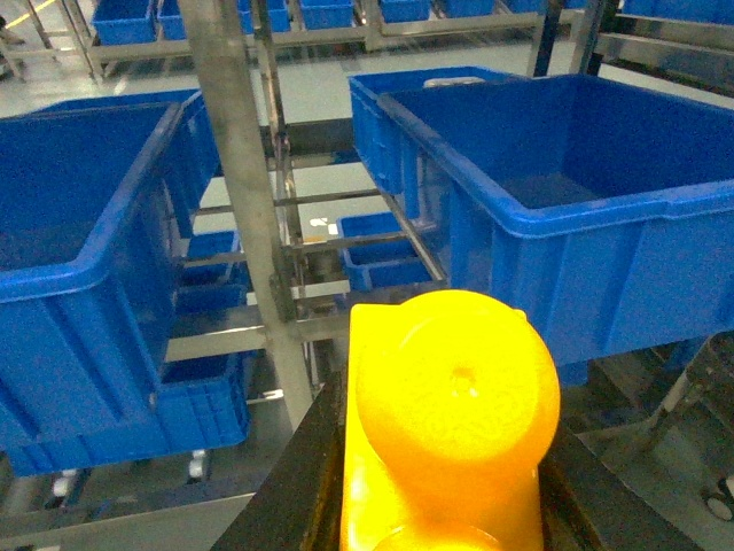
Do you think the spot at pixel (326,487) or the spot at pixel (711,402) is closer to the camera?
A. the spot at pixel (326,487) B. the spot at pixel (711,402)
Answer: A.
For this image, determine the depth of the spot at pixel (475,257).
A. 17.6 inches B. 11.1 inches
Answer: A.
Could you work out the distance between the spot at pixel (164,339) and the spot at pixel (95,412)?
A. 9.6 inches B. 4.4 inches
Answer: B.
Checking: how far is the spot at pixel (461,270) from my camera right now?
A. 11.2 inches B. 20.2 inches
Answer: B.
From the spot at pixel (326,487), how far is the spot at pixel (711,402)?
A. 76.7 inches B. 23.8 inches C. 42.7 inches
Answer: C.
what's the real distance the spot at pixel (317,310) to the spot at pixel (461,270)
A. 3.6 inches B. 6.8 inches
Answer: B.
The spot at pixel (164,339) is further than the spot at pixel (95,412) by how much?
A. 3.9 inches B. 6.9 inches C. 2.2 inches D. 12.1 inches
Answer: A.
